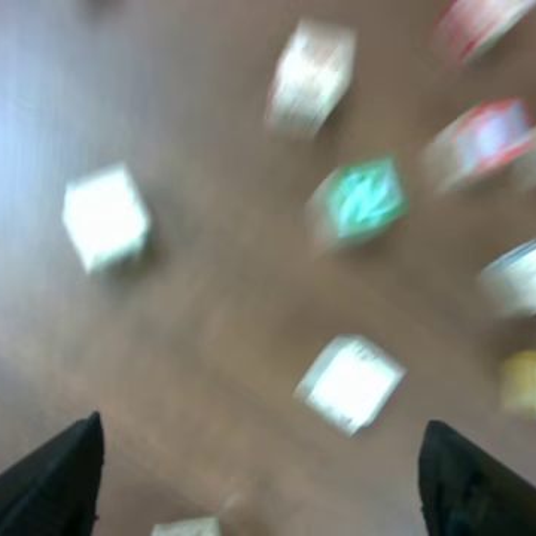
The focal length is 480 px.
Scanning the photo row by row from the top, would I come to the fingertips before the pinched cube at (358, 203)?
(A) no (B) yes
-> (A)
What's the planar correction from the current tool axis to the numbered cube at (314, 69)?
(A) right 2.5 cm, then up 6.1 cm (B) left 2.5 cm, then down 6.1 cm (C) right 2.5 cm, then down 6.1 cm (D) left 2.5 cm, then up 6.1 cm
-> (A)
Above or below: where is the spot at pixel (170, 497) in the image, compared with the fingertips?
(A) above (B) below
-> (B)
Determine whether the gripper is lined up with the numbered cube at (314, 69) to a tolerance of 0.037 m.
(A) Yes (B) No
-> (B)
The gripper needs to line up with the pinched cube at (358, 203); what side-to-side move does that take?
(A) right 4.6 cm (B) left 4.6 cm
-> (A)
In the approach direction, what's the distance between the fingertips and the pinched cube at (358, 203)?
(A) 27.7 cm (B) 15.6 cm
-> (B)
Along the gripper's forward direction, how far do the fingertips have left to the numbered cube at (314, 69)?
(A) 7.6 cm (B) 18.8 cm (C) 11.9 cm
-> (B)
